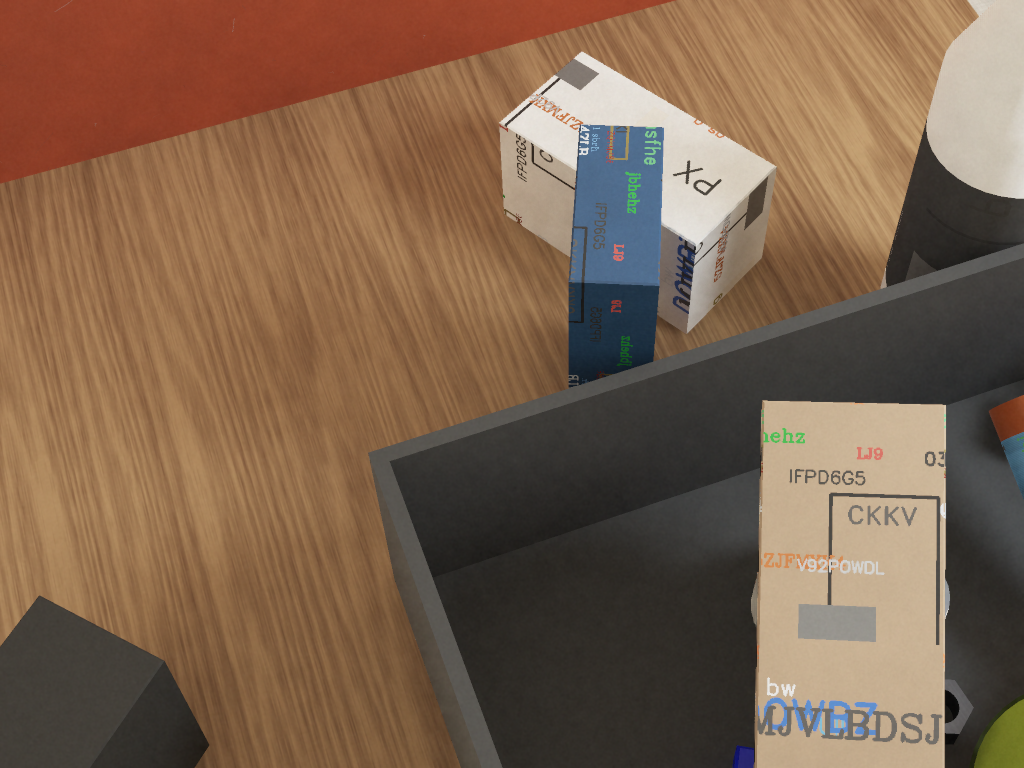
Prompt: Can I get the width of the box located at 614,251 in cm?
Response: 4 cm.

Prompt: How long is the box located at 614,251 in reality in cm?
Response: 11 cm.

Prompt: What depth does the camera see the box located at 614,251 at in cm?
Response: 65 cm.

